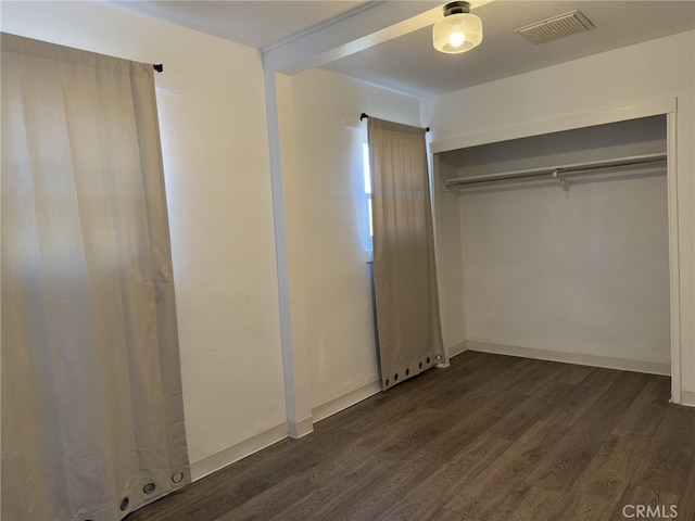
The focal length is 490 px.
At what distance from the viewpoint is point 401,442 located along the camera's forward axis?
311 cm

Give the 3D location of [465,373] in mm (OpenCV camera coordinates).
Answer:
(1050, 1011, 4406)

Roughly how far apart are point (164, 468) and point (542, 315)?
3.58 metres

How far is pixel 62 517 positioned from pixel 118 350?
2.43ft

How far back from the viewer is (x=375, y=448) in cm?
303

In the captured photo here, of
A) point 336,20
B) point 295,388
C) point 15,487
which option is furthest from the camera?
point 295,388

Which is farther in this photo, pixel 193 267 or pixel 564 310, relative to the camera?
pixel 564 310

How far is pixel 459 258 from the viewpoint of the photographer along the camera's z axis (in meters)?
5.15

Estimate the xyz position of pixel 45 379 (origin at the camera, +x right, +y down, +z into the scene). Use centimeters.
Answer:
(-128, 50, 210)

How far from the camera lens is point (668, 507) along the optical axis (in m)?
2.25

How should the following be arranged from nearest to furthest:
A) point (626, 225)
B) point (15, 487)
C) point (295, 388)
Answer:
point (15, 487), point (295, 388), point (626, 225)

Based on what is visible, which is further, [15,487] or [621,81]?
[621,81]

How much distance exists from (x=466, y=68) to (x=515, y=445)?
273 centimetres

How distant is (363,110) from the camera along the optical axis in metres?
3.98

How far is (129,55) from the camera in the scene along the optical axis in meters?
2.49

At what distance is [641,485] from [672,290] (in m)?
1.58

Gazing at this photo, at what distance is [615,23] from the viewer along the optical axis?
3.08 metres

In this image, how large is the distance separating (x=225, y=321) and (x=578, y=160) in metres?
3.36

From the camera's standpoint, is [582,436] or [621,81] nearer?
[582,436]

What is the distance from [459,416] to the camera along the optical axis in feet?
11.3

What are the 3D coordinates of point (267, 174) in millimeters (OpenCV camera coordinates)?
(-516, -558, 3193)

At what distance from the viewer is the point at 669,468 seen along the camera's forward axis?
2578 millimetres

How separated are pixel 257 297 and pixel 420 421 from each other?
1.41m
